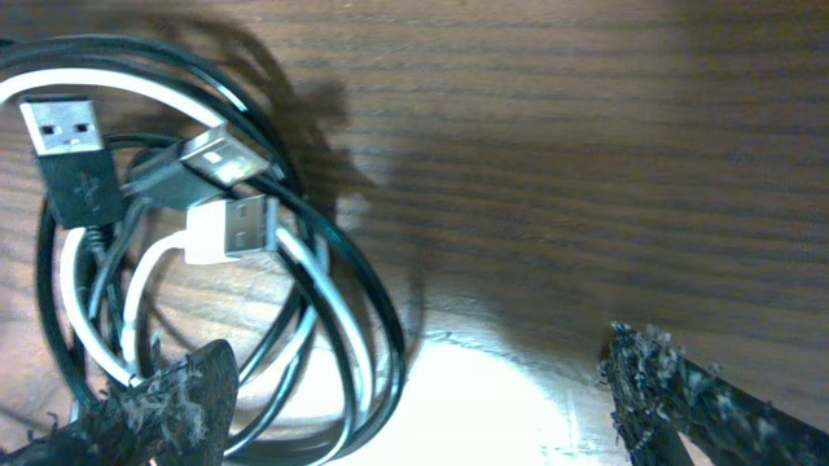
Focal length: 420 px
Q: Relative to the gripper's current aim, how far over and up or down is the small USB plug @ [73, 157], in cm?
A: left by 7.9 cm, up by 4.6 cm
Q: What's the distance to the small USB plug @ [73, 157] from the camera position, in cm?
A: 9.7 cm
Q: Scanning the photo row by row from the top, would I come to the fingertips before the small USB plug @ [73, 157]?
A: no
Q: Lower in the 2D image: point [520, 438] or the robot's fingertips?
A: point [520, 438]
